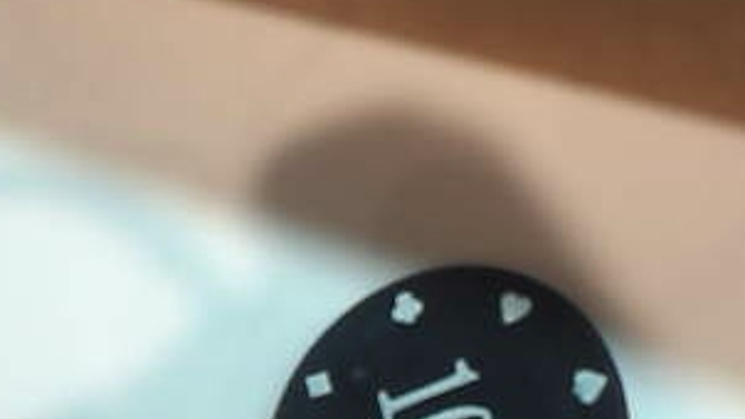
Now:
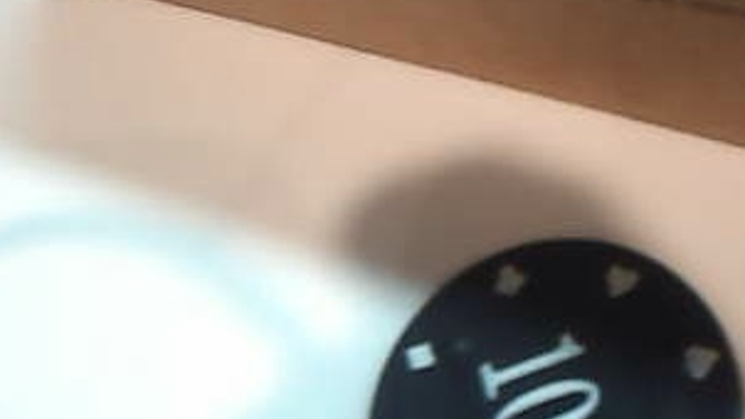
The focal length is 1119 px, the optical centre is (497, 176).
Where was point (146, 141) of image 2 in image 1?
[65, 98]
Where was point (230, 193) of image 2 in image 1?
[146, 146]
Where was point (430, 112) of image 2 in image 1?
[339, 68]
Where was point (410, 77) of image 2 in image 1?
[321, 36]
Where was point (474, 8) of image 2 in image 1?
out of view
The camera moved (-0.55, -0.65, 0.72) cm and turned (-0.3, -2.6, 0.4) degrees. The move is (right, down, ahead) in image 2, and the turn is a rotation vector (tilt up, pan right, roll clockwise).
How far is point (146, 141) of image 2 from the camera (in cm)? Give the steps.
In image 1: (65, 98)
Lens distortion: small
Without the rotation = (65, 98) rotated by (0.3, 2.6, -0.4) degrees = (122, 96)
Disparity in y = 96 − 141 = -45 px
Pixels from centre = 96 − 176 = -80 px
Depth = (focal length × move down − pixels from centre × move ahead) ÷ disparity = (1119 × (-0.65) − (-80) × 0.72) ÷ (-45) = (-727.35 − (-57.6)) ÷ (-45) = -669.75 ÷ (-45) = 14.9 cm
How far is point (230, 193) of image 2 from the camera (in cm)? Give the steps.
In image 1: (146, 146)
Lens distortion: small
Without the rotation = (146, 146) rotated by (0.3, 2.6, -0.4) degrees = (201, 143)
Disparity in y = 143 − 193 = -50 px
Pixels from centre = 143 − 176 = -33 px
Depth = (focal length × move down − pixels from centre × move ahead) ÷ disparity = (1119 × (-0.65) − (-33) × 0.72) ÷ (-50) = (-727.35 − (-23.76)) ÷ (-50) = -703.59 ÷ (-50) = 14.1 cm
